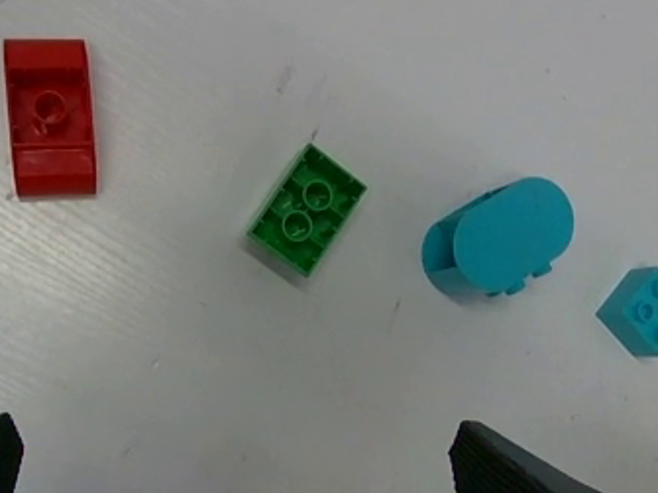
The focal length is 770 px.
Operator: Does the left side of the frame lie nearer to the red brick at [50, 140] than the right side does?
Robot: Yes
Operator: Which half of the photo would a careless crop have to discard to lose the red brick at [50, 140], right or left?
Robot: Left
